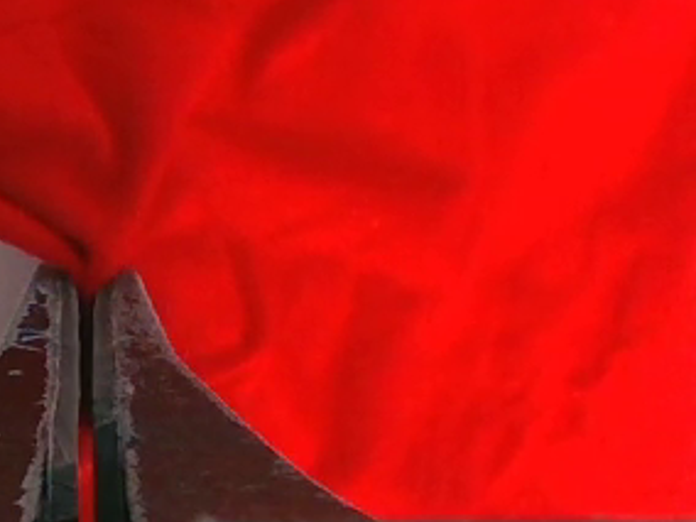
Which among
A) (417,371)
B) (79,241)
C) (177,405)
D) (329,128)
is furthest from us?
(417,371)

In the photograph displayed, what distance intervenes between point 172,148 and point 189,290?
2.7 cm

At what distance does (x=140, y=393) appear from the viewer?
0.096 m

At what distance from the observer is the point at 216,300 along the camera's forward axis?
186 millimetres

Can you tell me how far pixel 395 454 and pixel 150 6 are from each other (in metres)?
0.109

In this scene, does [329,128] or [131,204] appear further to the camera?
[329,128]

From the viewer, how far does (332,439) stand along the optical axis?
0.700ft

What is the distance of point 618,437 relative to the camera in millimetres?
263

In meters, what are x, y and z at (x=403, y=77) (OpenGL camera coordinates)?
(0.009, 0.033, -0.195)

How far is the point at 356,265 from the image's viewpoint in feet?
0.662

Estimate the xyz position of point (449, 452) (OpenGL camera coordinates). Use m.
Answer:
(0.019, -0.039, -0.235)

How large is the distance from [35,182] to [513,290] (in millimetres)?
113

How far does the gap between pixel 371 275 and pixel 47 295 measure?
0.296 ft

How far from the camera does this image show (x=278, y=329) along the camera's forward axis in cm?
19.6

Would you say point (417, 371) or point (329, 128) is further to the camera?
point (417, 371)

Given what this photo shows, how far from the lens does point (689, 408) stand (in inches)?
10.76

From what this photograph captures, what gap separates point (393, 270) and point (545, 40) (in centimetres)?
5.4

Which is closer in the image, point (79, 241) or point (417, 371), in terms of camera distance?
point (79, 241)

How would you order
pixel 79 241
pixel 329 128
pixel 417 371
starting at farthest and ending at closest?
pixel 417 371 → pixel 329 128 → pixel 79 241

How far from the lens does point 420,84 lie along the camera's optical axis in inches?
7.77

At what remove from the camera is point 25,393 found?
94 millimetres

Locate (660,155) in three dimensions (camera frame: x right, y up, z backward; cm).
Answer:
(6.5, 2.4, -24.8)

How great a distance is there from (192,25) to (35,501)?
10.7 cm
